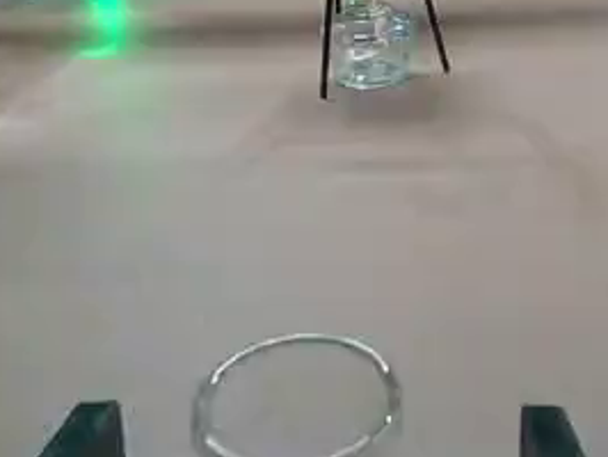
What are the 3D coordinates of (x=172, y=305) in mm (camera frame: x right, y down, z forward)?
(-65, 37, 460)

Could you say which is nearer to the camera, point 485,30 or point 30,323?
point 30,323

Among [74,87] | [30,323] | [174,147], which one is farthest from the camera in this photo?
[74,87]

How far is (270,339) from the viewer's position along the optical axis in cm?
42.5

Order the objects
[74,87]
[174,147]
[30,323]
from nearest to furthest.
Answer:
[30,323], [174,147], [74,87]

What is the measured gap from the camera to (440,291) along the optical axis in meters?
0.443

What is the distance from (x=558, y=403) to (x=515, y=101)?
34.8 centimetres

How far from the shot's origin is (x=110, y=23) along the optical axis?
3.297ft

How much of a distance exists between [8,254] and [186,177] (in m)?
0.126

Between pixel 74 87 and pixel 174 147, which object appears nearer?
pixel 174 147

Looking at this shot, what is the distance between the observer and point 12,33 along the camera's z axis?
1.016m

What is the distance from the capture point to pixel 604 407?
1.162ft

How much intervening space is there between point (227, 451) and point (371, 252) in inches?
6.36

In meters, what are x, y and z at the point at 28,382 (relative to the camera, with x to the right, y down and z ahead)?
(-0.123, 0.068, 0.419)

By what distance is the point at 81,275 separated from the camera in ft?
1.640

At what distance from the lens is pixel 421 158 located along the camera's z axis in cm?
58.4

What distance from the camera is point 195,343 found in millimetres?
430

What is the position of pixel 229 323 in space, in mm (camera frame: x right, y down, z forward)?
(-35, 45, 442)

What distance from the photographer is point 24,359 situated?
43.4cm

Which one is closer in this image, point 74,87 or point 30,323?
point 30,323

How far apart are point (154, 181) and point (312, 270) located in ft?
0.553

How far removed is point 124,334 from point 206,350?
0.046 meters

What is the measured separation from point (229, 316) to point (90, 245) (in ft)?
0.410
